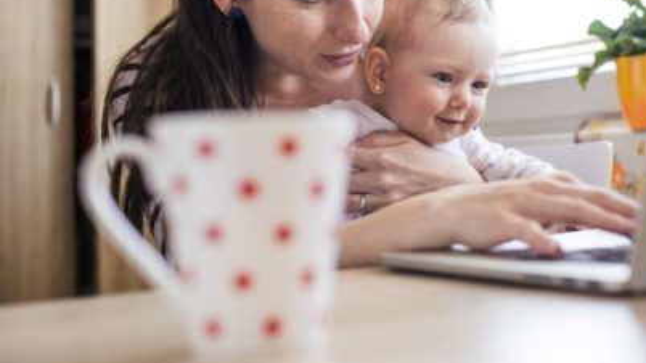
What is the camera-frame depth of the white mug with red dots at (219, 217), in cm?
35.6
